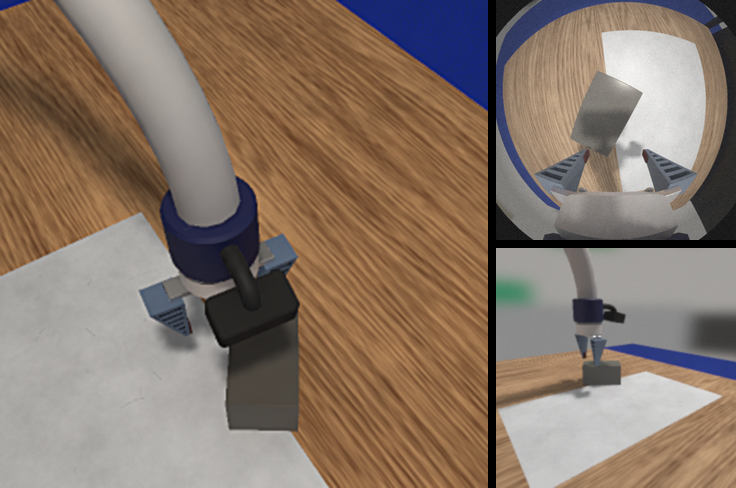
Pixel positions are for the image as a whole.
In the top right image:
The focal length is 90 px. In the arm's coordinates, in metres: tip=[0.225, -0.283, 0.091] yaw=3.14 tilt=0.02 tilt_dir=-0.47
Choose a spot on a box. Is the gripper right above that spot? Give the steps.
Box: at (604, 113)
Where the gripper would land: (616, 133)
Gap right in the picture ≈ -0.013 m
Gap up in the picture ≈ 0.047 m
Picture right, in the arm's axes = (cos(yaw), sin(yaw)) = (cos(3.14), sin(3.14)) = (-1.000, 0.002)
Picture up, in the arm's axes = (-sin(yaw), cos(yaw)) = (-0.002, -1.000)
Move = gap right × picture right + gap up × picture up = -0.013 × (-1.000, 0.002) + 0.047 × (-0.002, -1.000) = (0.013, -0.047) m
Goal = tip + move = (0.225, -0.283) + (0.013, -0.047) = (0.238, -0.330) m
Distance to move = √(0.013² + (-0.047)²) = 0.049 m
Lined up (within 0.02 m)? 0.049 ≥ 0.02, so no
